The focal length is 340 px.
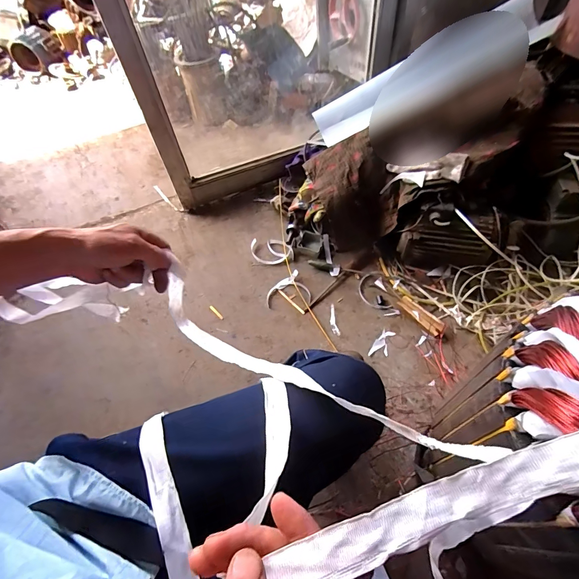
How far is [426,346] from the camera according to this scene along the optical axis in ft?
2.95

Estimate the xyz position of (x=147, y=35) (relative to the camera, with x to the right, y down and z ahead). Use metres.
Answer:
(-0.775, -1.390, 1.878)

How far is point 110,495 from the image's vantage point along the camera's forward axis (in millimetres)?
350

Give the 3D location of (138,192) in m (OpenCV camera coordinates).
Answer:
(-0.583, -0.372, 1.321)

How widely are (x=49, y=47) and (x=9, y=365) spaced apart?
1981mm

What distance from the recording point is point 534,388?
253 millimetres

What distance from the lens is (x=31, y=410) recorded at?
881mm

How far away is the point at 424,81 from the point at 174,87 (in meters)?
0.69

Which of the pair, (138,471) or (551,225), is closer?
(138,471)

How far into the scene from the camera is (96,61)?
6.724 feet

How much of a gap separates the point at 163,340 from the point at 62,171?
1025 millimetres

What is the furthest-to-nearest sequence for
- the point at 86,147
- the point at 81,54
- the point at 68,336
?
1. the point at 81,54
2. the point at 86,147
3. the point at 68,336

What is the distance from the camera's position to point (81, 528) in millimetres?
328

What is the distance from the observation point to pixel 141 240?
0.42 m

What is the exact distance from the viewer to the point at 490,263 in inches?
36.77

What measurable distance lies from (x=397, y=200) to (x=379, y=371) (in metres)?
0.46

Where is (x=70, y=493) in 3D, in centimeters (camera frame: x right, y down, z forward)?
(-22.8, 21.3, 35.7)

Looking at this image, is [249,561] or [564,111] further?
[564,111]

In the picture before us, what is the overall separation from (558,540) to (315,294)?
790mm

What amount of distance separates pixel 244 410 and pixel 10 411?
2.745 feet

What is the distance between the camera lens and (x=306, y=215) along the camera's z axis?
3.380 ft

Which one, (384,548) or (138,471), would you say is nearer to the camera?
(384,548)

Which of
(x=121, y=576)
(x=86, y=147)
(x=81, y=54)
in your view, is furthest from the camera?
(x=81, y=54)
